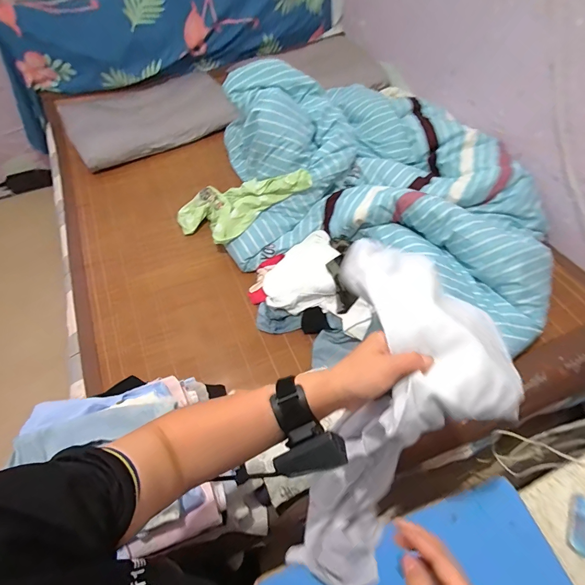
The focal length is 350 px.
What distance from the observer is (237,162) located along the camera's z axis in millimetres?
1460

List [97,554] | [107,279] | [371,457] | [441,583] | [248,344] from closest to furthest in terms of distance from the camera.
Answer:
[97,554] → [441,583] → [371,457] → [248,344] → [107,279]

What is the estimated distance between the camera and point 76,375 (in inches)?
38.09

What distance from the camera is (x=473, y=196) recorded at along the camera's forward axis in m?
1.147

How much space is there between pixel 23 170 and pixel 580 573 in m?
2.570

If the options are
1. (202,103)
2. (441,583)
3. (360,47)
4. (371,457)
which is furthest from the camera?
(360,47)

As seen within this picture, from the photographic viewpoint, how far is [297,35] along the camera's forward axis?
1.845m

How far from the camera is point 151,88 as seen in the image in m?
1.667

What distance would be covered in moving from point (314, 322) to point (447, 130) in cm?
87.0

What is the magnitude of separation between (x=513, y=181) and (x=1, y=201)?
2535mm

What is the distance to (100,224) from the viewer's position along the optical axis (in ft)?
4.177

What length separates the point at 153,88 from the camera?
5.486 ft

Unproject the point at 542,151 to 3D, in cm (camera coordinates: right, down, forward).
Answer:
(79.5, -44.8, 112.6)

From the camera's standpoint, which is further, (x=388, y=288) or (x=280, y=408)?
(x=388, y=288)

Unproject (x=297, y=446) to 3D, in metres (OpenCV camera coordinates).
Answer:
(0.005, 0.153, 0.352)

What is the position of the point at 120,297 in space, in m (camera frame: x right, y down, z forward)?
(-0.545, 0.017, 1.121)

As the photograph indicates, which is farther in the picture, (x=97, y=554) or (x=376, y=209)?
(x=376, y=209)

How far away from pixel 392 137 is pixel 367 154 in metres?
0.159

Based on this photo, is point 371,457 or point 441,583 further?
point 371,457

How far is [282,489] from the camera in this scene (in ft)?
2.518

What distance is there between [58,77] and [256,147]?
1.100 meters

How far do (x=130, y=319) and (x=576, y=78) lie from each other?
4.773 feet

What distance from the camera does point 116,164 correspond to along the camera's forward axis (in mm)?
1465
